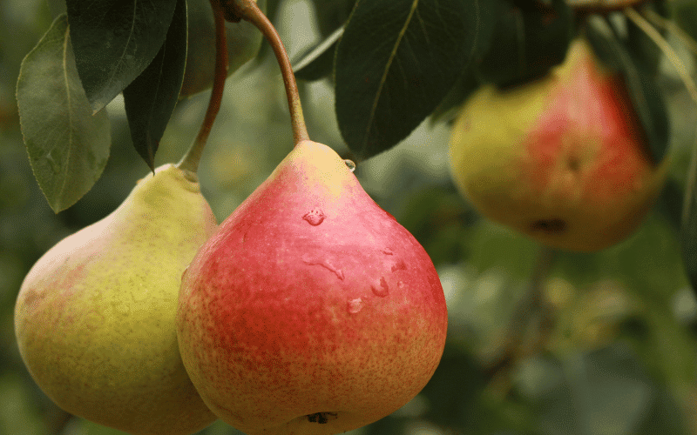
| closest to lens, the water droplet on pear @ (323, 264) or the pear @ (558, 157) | The water droplet on pear. |
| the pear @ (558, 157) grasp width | 7 centimeters. |
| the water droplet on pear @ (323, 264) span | 1 centimeter. |
